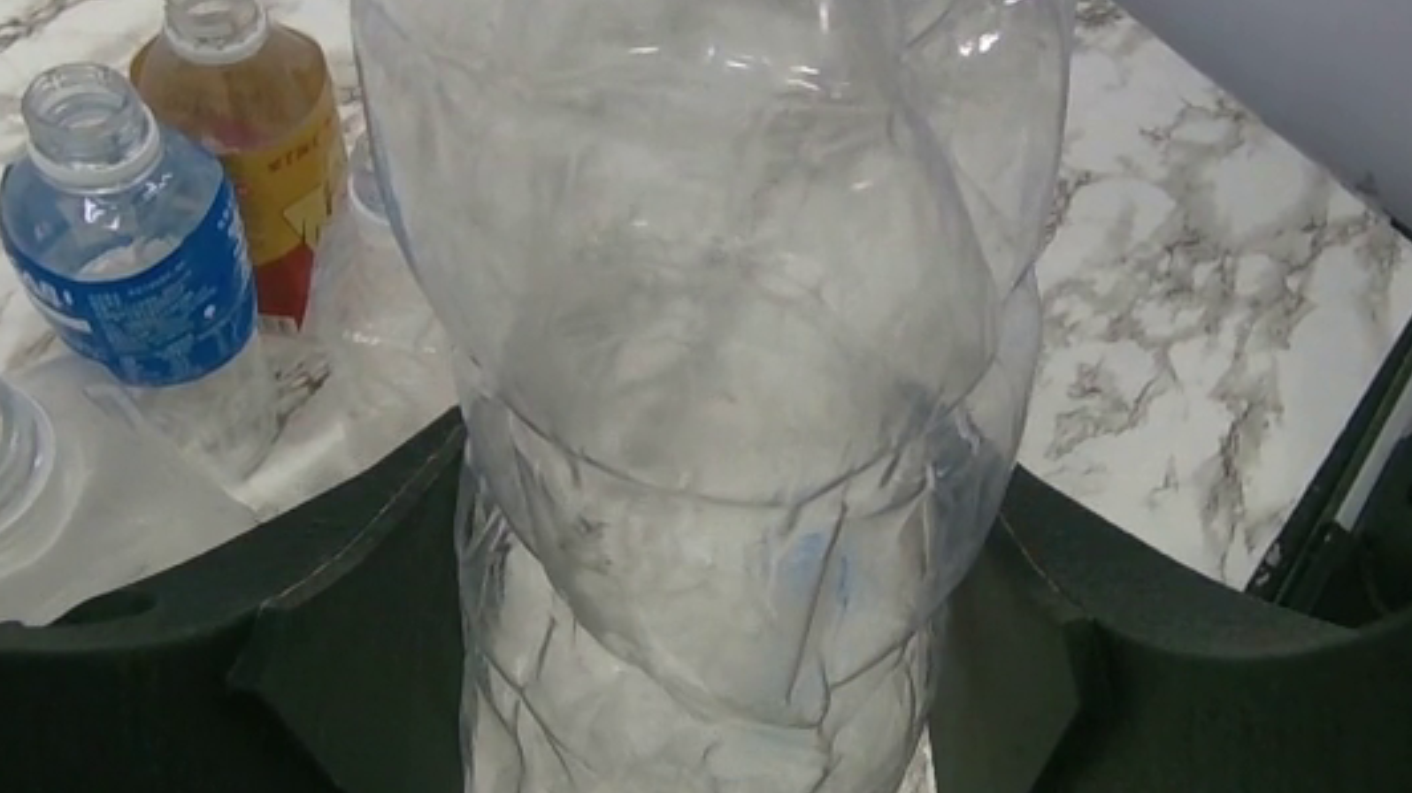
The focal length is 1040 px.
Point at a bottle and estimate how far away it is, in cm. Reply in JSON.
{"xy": [118, 213], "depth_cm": 29.0}
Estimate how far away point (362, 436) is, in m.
0.450
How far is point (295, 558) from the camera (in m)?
0.086
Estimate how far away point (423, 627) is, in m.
0.104
